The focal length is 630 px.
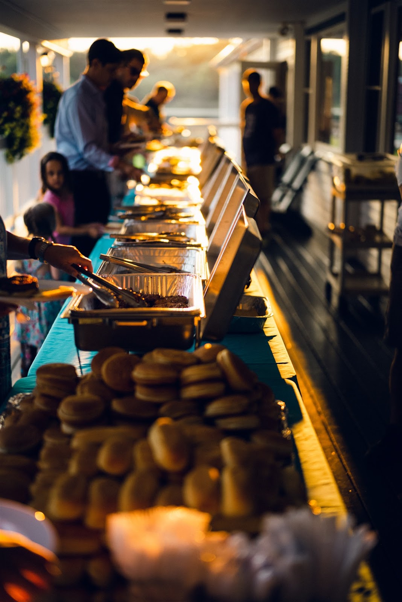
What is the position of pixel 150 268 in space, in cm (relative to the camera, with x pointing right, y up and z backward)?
(-16, 11, -206)

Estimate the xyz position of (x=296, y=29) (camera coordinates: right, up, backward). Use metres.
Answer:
(1.28, 3.66, -8.51)

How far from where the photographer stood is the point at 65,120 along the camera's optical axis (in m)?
3.97

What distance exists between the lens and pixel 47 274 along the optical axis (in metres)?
2.88

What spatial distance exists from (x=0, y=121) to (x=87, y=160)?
1.89 meters

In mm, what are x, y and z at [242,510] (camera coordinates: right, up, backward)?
(53, -268, -810)

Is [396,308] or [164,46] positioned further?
[164,46]

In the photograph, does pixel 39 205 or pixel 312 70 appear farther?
pixel 312 70

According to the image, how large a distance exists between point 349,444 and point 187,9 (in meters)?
5.09

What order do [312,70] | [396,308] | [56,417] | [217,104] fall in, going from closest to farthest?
1. [56,417]
2. [396,308]
3. [312,70]
4. [217,104]

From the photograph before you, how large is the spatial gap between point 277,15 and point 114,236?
19.3ft

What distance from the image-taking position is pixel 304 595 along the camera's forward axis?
0.68 m

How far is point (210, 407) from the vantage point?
41.0 inches

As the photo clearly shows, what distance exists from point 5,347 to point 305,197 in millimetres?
7854

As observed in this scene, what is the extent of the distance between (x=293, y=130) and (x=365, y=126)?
10.7 ft

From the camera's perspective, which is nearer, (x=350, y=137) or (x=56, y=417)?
(x=56, y=417)

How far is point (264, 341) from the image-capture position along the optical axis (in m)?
1.82

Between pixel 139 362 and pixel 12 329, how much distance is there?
10.6 feet

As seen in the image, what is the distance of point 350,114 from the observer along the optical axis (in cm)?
591

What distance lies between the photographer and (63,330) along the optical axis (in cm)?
191

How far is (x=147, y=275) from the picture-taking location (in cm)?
194

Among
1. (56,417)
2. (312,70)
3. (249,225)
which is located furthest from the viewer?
(312,70)

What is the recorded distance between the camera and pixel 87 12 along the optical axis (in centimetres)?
657
